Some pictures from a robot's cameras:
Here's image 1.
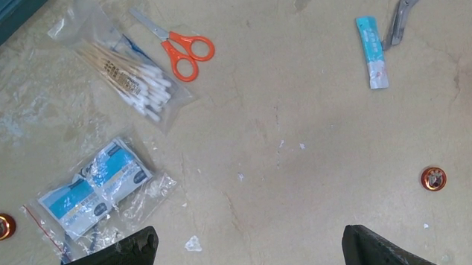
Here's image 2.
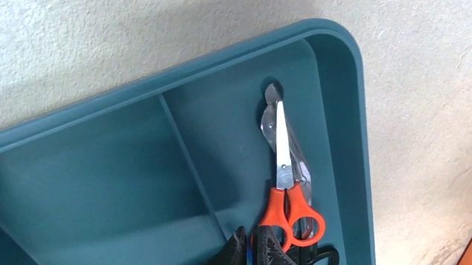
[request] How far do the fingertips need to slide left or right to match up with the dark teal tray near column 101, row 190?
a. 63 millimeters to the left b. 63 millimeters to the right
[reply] a. 63 millimeters to the left
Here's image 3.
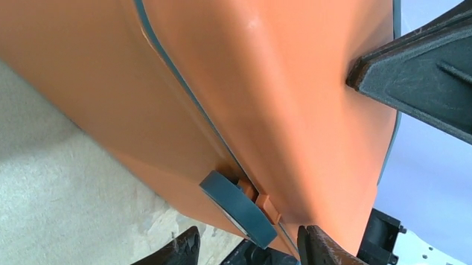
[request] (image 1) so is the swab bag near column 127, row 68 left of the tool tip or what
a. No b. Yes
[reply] b. Yes
